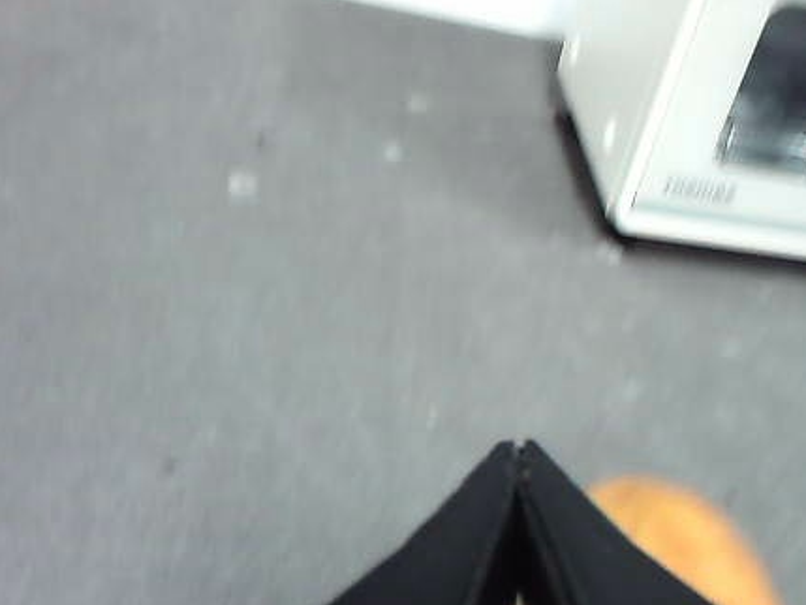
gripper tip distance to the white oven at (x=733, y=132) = 355 millimeters
